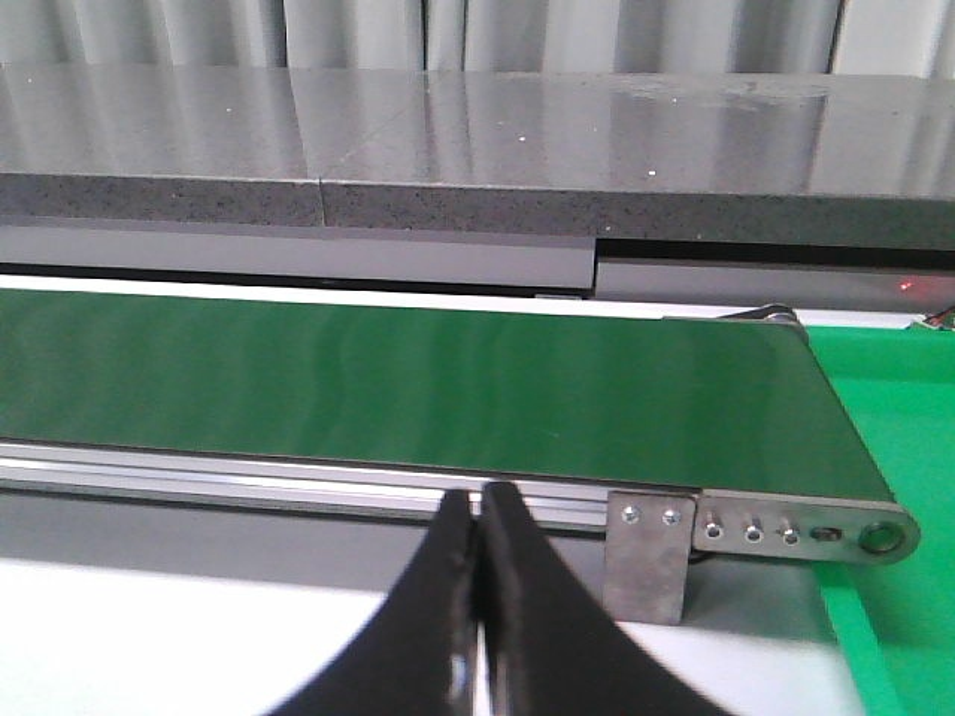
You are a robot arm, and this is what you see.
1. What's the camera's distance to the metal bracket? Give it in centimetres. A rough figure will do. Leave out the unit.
30
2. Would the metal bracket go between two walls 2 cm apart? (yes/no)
No.
